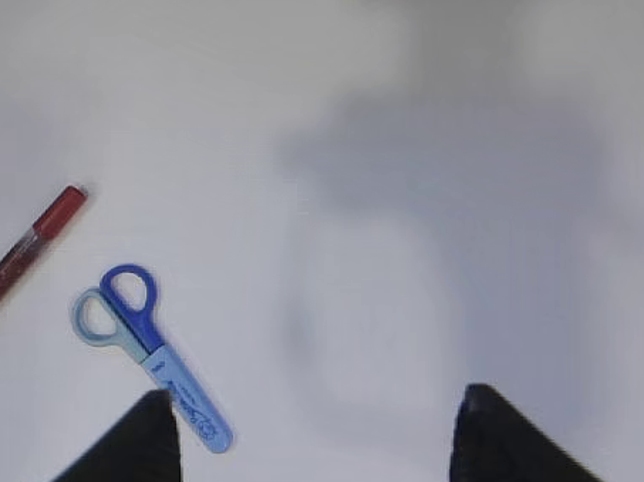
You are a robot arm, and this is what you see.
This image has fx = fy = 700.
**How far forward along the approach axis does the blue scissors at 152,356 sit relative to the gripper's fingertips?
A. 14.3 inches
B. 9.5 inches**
B

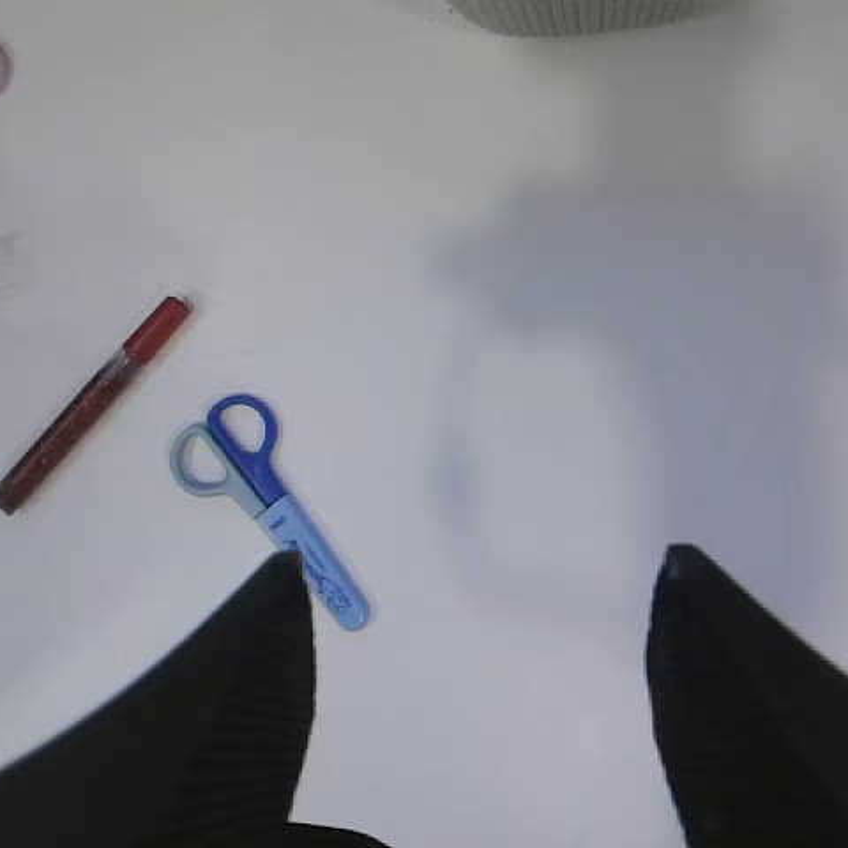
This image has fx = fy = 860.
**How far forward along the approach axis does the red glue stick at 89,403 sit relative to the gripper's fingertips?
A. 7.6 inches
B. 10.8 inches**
B

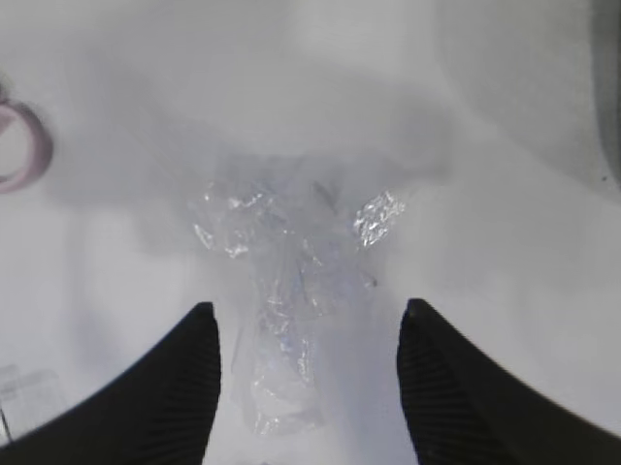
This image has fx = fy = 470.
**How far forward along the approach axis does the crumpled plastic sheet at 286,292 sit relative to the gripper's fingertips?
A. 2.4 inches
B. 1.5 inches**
A

